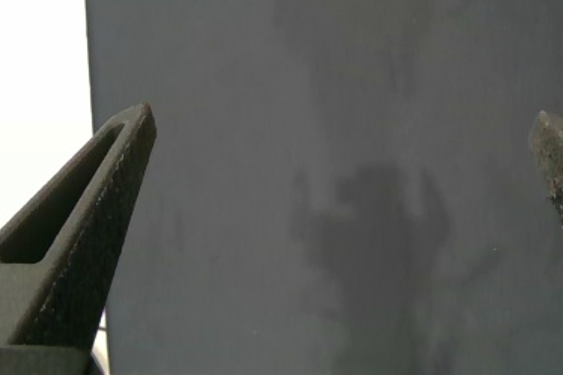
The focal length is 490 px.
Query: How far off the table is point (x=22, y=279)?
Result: 14.0 inches.
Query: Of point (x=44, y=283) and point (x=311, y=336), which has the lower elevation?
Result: Point (x=311, y=336).
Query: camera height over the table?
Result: 16.5 inches.
